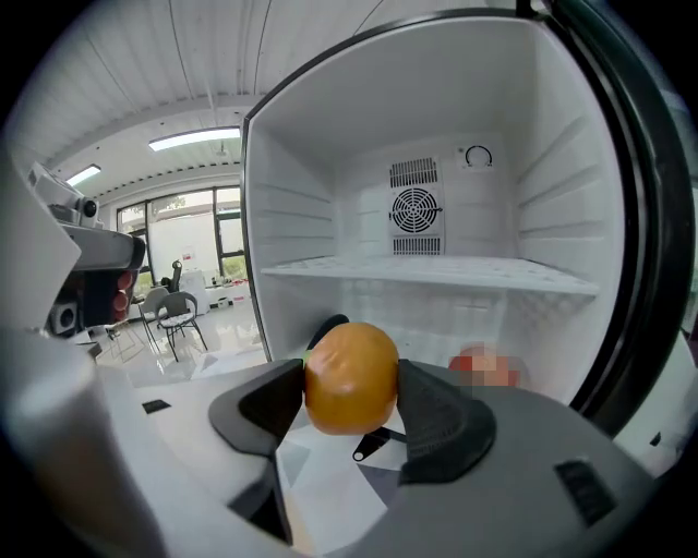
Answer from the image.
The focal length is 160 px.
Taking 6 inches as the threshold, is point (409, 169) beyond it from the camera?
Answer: yep
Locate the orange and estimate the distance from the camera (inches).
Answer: (351, 377), 3.2 inches
